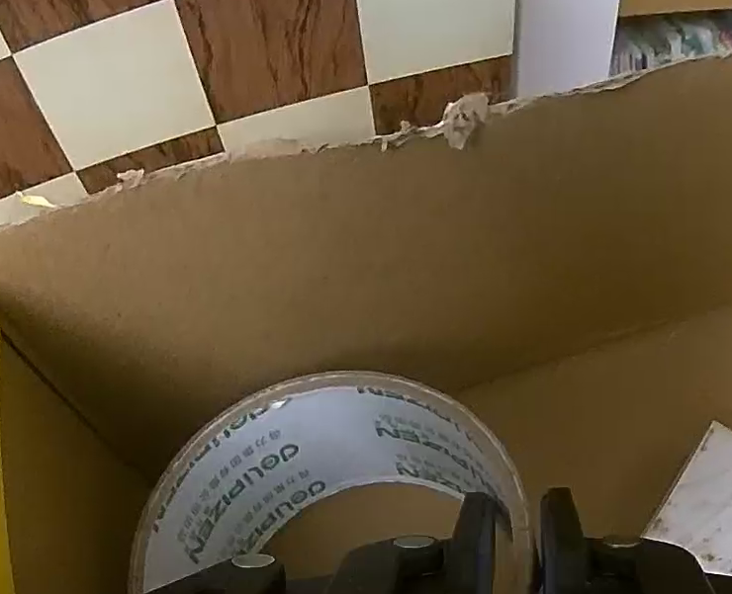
[INFO] distant one of the spot at (12, 469), the spot at (619, 350): the spot at (619, 350)
[INFO] 3D distance between the spot at (84, 342) and the spot at (497, 177): 9.1 centimetres
[INFO] the spot at (497, 177) or the spot at (665, 312) in front: the spot at (497, 177)
[INFO] farther one between the spot at (670, 347) and the spot at (84, 342): the spot at (670, 347)
[INFO] Euclidean the spot at (670, 347)–the spot at (619, 350): 1.7 centimetres
[INFO] the spot at (678, 344) camera range: 21.5 centimetres
